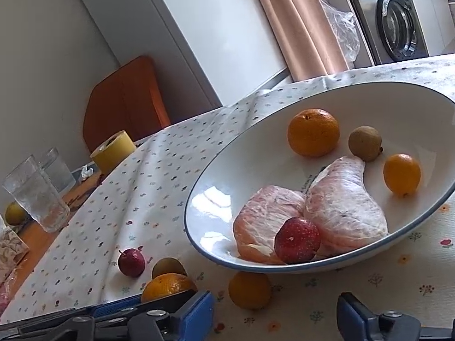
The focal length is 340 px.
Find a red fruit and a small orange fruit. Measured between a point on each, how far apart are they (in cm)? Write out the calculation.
Red fruit: at (298, 238), depth ~ 17.3 cm
Small orange fruit: at (314, 134), depth ~ 26.5 cm
Offset in the image plane ~ 7.7 cm
Depth offset = 26.5 - 17.3 = 9.2 cm
Distance = sqrt(offset in the image plane**2 + depth offset**2) = sqrt(7.7**2 + 9.2**2) = 12.0 cm
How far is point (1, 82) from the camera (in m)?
0.914
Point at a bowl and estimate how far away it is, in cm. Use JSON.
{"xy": [416, 120], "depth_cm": 23.1}
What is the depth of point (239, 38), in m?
1.000
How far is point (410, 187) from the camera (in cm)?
19.4
